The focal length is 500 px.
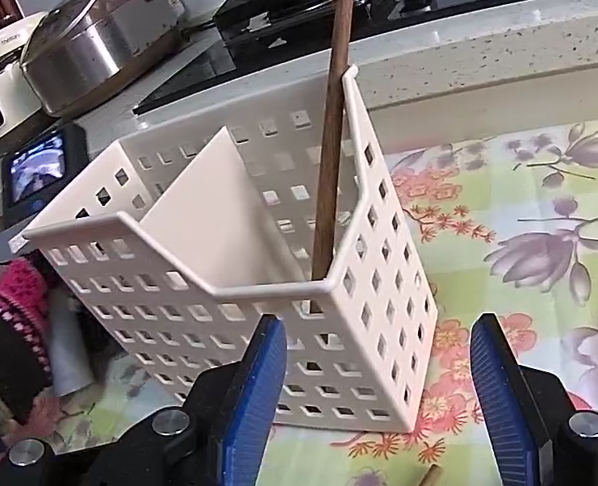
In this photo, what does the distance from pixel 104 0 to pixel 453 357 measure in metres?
0.789

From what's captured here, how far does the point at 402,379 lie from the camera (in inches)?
8.06

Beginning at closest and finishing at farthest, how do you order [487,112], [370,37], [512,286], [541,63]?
1. [512,286]
2. [541,63]
3. [487,112]
4. [370,37]

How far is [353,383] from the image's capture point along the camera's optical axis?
0.643 ft

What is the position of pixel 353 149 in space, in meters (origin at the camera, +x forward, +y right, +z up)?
(0.186, 0.020, 0.035)

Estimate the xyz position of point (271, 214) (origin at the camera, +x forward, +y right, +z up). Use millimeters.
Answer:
(254, -14, 14)

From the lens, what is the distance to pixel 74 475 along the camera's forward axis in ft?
0.266

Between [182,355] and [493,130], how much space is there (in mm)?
300

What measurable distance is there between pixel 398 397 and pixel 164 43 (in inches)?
32.95

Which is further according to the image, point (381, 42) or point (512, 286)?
point (381, 42)

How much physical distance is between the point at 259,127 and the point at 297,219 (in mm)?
53

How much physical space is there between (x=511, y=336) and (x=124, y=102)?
2.151 feet

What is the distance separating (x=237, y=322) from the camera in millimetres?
191

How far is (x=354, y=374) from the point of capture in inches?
7.53

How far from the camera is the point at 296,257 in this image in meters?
0.269

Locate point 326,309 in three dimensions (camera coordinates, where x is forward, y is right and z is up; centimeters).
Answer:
(16.6, 0.9, -2.2)

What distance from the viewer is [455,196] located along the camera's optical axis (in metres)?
0.347

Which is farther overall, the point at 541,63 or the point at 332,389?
the point at 541,63

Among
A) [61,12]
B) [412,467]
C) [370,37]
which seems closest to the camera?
[412,467]

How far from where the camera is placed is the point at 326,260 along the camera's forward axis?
208 millimetres

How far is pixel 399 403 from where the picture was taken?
20.0cm

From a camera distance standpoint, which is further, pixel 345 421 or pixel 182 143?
pixel 182 143

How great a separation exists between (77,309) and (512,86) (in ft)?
1.227
